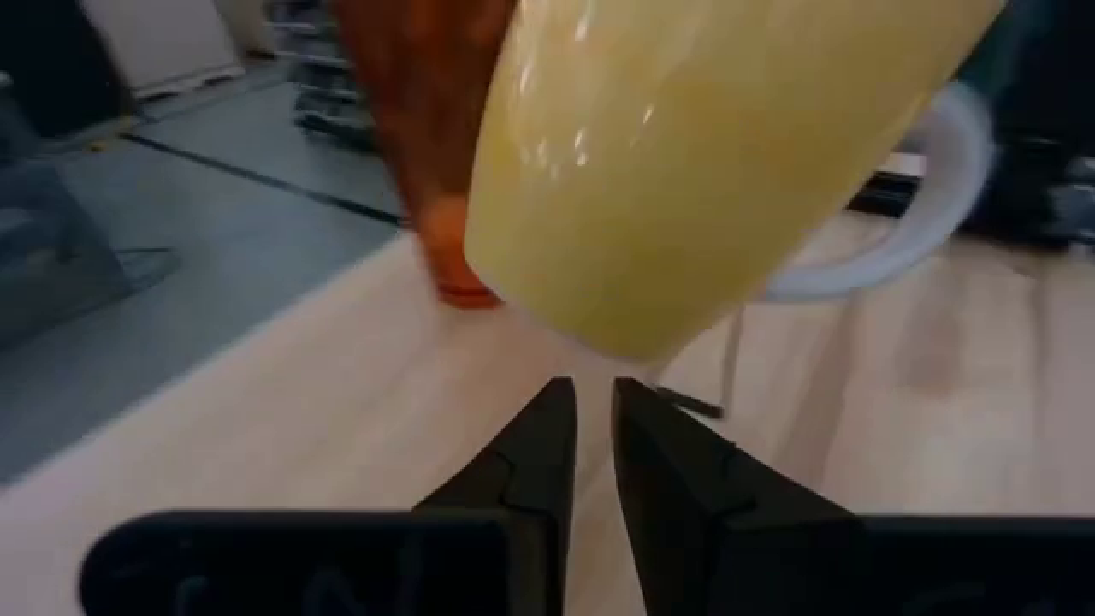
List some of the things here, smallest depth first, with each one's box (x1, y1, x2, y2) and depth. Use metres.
orange plastic cup: [334, 0, 515, 308], 0.210 m
metal rack: [267, 0, 375, 151], 3.293 m

